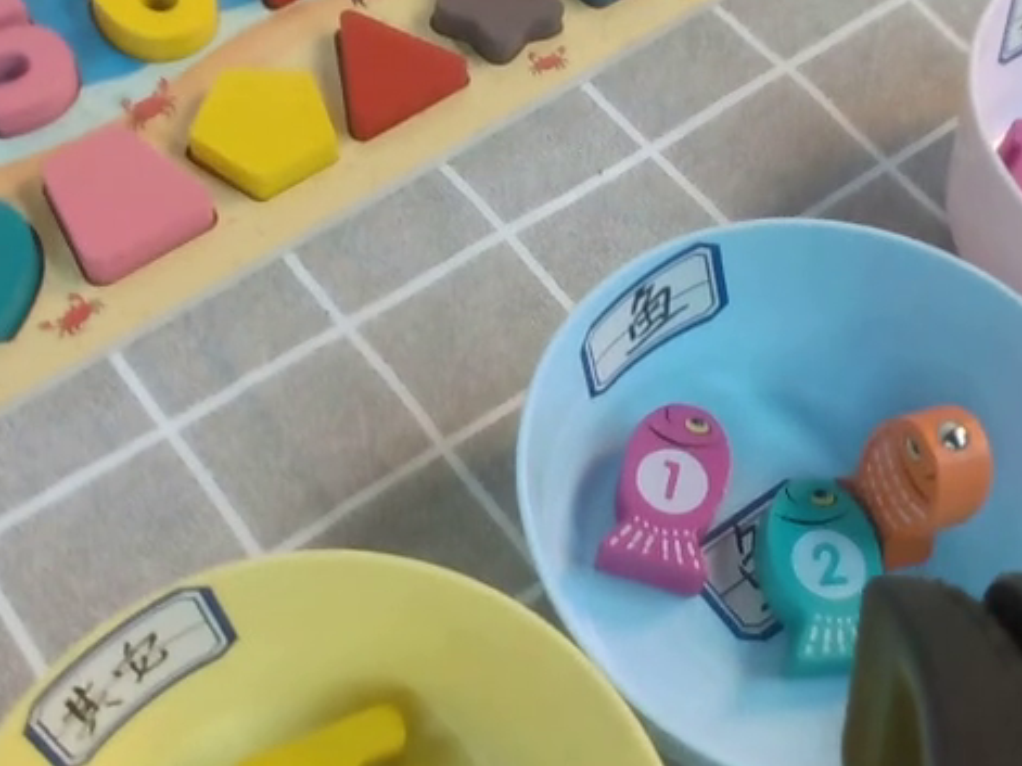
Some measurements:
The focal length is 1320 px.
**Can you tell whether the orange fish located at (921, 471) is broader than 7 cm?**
no

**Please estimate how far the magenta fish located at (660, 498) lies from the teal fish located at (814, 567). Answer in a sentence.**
The straight-line distance between the magenta fish located at (660, 498) and the teal fish located at (814, 567) is 3.4 cm.

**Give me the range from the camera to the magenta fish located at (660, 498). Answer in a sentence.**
The z-distance from the camera to the magenta fish located at (660, 498) is 27.6 cm.

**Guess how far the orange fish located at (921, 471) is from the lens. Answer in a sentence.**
Looking through the camera, the orange fish located at (921, 471) is about 25.9 cm away.

